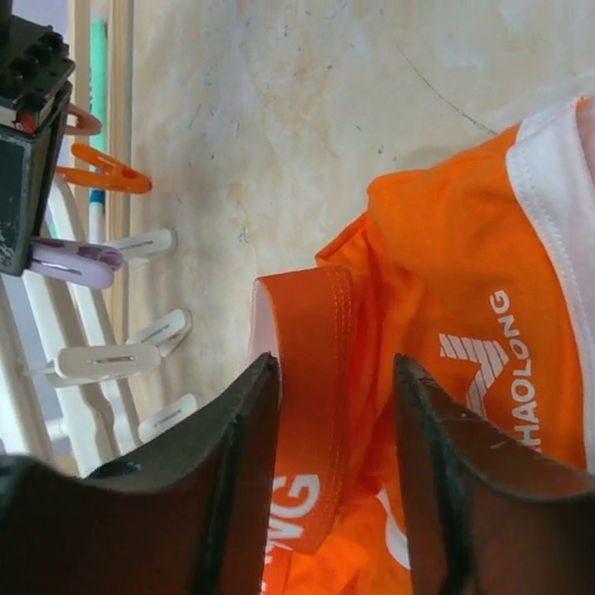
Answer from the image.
Operator: In standard image coordinates, is the x value of the orange clothespin at (120, 179) less than half the image width?
Robot: yes
Operator: Which side should I shove the orange clothespin at (120, 179) from, right or left, so it slides out of the frame across the closer side edge?
Robot: right
